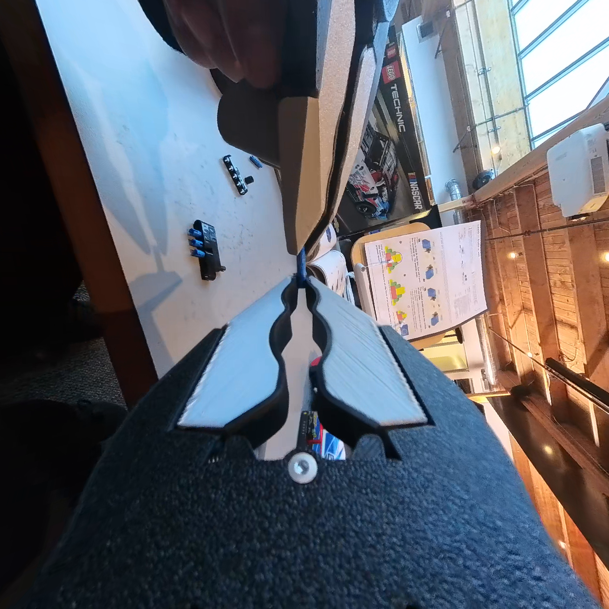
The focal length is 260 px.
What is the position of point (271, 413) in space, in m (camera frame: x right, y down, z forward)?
(-0.009, 0.030, 0.069)

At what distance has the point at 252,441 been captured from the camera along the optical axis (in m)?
0.069

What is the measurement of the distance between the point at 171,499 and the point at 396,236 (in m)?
0.695

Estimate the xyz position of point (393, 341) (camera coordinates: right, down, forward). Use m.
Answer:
(0.032, 0.013, 0.091)

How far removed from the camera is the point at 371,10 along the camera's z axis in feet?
0.357

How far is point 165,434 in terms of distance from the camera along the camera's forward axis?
0.061 m

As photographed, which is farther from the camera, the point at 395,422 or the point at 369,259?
the point at 369,259

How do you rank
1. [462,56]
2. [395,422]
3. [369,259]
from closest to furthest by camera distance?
[395,422], [369,259], [462,56]

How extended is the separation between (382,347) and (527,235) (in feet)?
19.819

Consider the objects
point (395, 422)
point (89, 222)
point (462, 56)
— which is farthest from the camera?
point (462, 56)

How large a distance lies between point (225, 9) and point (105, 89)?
101 mm

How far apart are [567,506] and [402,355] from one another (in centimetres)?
578.3

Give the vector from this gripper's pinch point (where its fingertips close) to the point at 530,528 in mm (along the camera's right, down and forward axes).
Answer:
(42, 55, -106)

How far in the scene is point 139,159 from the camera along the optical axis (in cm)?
16.1

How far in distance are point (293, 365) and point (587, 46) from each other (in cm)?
668.3

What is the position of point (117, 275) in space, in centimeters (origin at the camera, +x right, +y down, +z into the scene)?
(-10.1, -1.5, 13.8)

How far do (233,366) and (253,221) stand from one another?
24.5 cm

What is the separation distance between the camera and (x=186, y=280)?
179 mm

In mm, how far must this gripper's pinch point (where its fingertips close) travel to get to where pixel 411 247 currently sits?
602

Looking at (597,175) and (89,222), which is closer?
(89,222)

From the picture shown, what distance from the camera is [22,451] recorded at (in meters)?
0.161

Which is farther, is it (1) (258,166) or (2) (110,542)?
(1) (258,166)

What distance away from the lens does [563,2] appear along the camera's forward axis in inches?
156.07

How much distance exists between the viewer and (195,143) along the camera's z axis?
0.719ft

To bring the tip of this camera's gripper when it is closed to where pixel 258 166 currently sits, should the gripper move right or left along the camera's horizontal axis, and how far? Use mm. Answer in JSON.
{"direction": "left", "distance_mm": 60}

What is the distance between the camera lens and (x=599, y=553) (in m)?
2.988

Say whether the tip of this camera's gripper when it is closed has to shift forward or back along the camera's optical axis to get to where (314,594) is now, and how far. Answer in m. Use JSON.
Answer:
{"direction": "back", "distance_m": 0.115}
